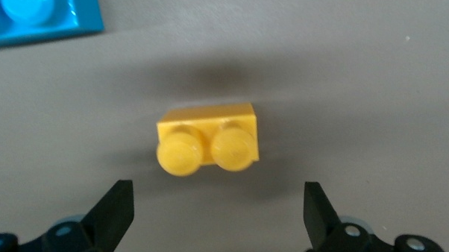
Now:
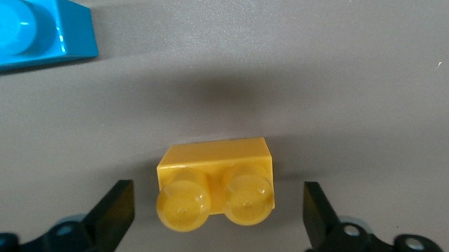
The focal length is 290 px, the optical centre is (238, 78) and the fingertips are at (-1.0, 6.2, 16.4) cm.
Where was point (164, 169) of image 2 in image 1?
[163, 125]
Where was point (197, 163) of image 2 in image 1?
[192, 121]
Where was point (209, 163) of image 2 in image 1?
[202, 122]
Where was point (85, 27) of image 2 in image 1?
[92, 3]
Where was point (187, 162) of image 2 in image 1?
[183, 120]
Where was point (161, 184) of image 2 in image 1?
[160, 137]
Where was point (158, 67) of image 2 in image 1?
[157, 40]
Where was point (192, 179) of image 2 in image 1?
[188, 132]
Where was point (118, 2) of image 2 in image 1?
out of view
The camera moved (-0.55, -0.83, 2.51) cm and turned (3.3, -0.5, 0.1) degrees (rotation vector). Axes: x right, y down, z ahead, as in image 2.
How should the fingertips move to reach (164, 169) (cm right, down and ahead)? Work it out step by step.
Match in image 1: (163, 125)
Lens distortion: small
Corrected for the turn = (163, 125) rotated by (-3.3, 0.5, -0.1) degrees = (165, 142)
Parallax in y = 142 − 169 = -27 px
Pixels from centre = 142 − 78 = 64 px
Depth = (focal length × move down − pixels from centre × move ahead) ÷ parallax = (290 × (-0.83) − 64 × 2.51) ÷ (-27) = (-240.7 − 160.64) ÷ (-27) = -401.34 ÷ (-27) = 14.9 cm
Right of the camera = (x − centre x) × depth ÷ focal length = (164 − 238) × 14.9 ÷ 290 = -3.8 cm
Down from the camera = (y − centre y) × depth ÷ focal length = (169 − 78) × 14.9 ÷ 290 = 4.7 cm
From the fingertips = (right, down, depth) − fingertips = (-3.8, 4.7, 14.9) − (-1.0, 6.2, 16.4) = (-2.8, -1.5, -1.5) cm
Between the fingers? maybe
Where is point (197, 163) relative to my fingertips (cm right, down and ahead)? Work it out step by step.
Match in image 1: (192, 121)
Lens distortion: small
Corrected for the turn = (192, 121) rotated by (-3.3, 0.5, -0.1) degrees = (194, 138)
Parallax in y = 138 − 163 = -25 px
Pixels from centre = 138 − 78 = 60 px
Depth = (focal length × move down − pixels from centre × move ahead) ÷ parallax = (290 × (-0.83) − 60 × 2.51) ÷ (-25) = (-240.7 − 150.6) ÷ (-25) = -391.3 ÷ (-25) = 15.7 cm
Right of the camera = (x − centre x) × depth ÷ focal length = (197 − 238) × 15.7 ÷ 290 = -2.2 cm
Down from the camera = (y − centre y) × depth ÷ focal length = (163 − 78) × 15.7 ÷ 290 = 4.6 cm
From the fingertips = (right, down, depth) − fingertips = (-2.2, 4.6, 15.7) − (-1.0, 6.2, 16.4) = (-1.2, -1.6, -0.7) cm
Between the fingers? maybe
